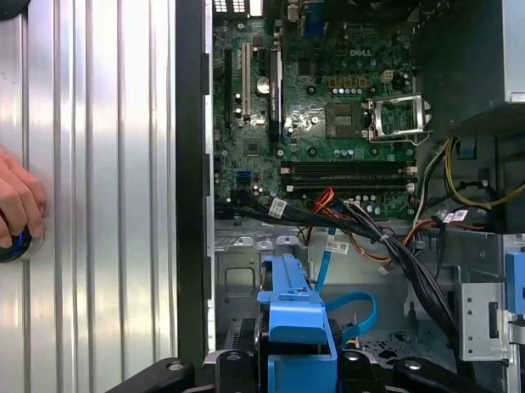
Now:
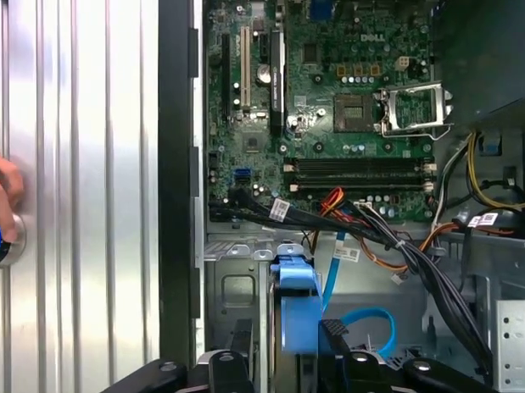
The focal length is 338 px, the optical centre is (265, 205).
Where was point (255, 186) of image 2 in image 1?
[255, 187]
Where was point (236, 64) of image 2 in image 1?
[237, 76]
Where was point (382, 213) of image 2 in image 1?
[370, 210]
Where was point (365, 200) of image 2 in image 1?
[353, 199]
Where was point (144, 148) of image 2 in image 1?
[153, 153]
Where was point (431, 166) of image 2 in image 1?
[412, 169]
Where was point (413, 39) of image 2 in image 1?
[397, 54]
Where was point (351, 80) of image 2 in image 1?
[341, 91]
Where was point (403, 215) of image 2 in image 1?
[388, 213]
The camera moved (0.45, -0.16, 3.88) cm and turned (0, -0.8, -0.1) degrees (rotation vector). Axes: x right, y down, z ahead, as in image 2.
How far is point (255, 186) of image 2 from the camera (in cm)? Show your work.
In image 1: (255, 187)
Lens distortion: small
Corrected for the turn = (255, 187) rotated by (0, 0.8, 0.1) degrees = (260, 187)
Shift in x = 260 - 255 = 5 px, too small to triangulate
Depth by eye ≈ 35.7 cm
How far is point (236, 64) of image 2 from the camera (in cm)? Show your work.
In image 1: (237, 76)
Lens distortion: small
Corrected for the turn = (237, 76) rotated by (0, 0.8, 0.1) degrees = (242, 76)
Shift in y = 76 - 64 = 12 px
Pixels from centre = 76 - 205 = -129 px
Depth = (focal length × move down - pixels from centre × move ahead) / shift = (338 × (-0.16) - (-129) × 3.88) / 12 = (-54.08 - (-500.52)) / 12 = 446.44 / 12 = 37.2 cm
